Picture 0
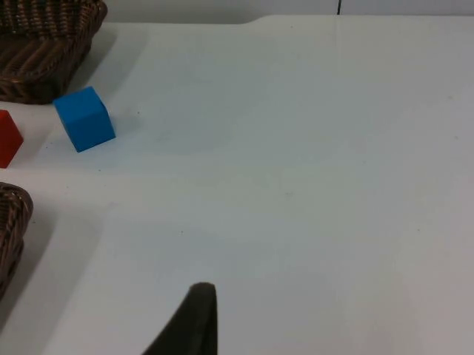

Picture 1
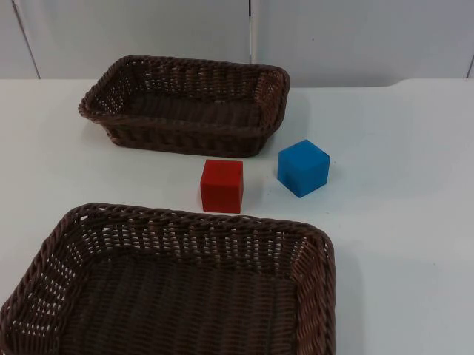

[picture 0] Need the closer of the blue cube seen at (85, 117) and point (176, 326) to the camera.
point (176, 326)
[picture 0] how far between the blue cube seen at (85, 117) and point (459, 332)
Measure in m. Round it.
0.44m
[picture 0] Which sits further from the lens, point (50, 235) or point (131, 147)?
point (131, 147)
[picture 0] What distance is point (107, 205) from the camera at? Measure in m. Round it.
0.49m
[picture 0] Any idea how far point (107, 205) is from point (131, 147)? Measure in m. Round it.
0.09m
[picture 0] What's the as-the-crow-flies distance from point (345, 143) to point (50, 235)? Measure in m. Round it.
0.35m
